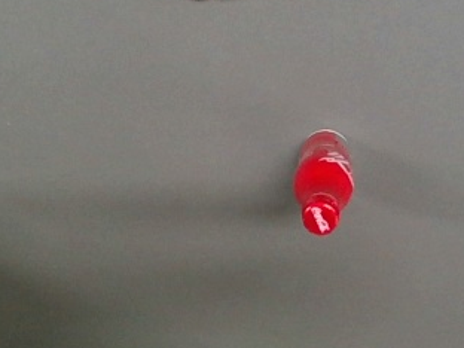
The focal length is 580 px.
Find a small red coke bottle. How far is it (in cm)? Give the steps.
Location: (321, 177)
Opposite edges: (295, 182), (353, 182)
Apparent span = 353 − 295 = 58 px
True span ≈ 4.8 cm
Distance = focal length × true span / apparent span = 580 × 4.8 / 58 = 48.0 cm
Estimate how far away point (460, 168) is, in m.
0.590
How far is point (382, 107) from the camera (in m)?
0.573
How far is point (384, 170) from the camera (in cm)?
59.6
